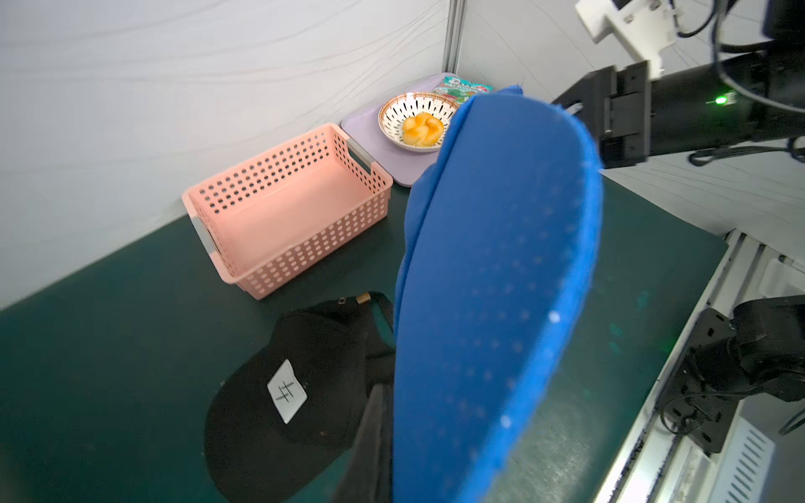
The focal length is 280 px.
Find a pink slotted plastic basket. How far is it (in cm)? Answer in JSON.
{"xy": [275, 212], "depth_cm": 53.3}
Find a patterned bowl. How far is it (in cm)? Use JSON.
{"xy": [409, 103], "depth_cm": 67.7}
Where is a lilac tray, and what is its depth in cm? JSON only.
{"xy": [406, 164], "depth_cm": 60.1}
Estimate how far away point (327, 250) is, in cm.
47.7
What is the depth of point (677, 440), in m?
0.357
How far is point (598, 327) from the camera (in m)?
0.432
